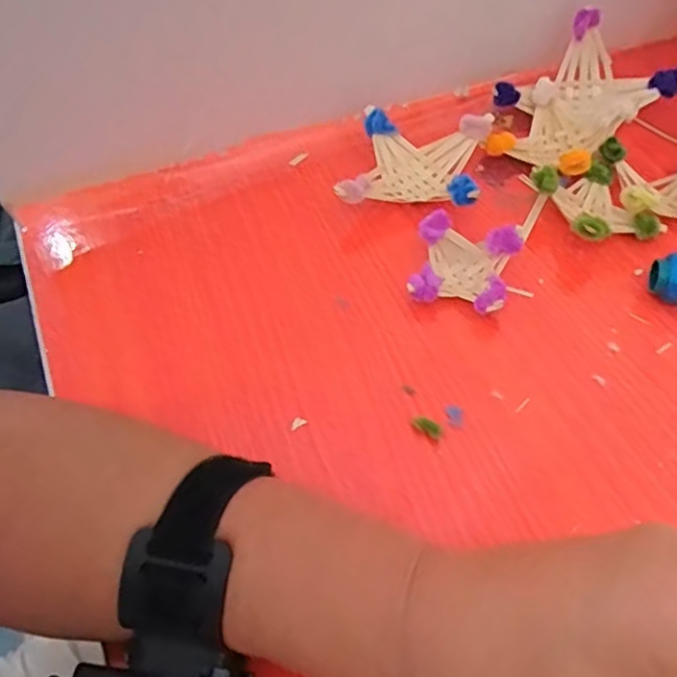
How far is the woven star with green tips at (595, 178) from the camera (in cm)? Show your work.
Opposite edges: (568, 151), (643, 240)
Physical size: about 7.0 cm
Size in the image = sqrt((643 - 568)^2 + (240 - 151)^2) = 116 px
Focal length: about 630 px
Depth = focal length * physical size / size in the image = 630 * 7.0 / 116 = 38.0 cm
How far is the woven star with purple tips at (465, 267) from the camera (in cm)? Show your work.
Opposite edges: (419, 223), (521, 247)
Physical size: about 5.9 cm
Size in the image = sqrt((521 - 419)^2 + (247 - 223)^2) = 105 px
Depth = focal length * physical size / size in the image = 630 * 5.9 / 105 = 35.4 cm
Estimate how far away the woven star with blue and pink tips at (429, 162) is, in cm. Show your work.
Opposite edges: (334, 192), (494, 117)
Physical size: about 11.4 cm
Size in the image = sqrt((494 - 334)^2 + (192 - 117)^2) = 177 px
Depth = focal length * physical size / size in the image = 630 * 11.4 / 177 = 40.6 cm
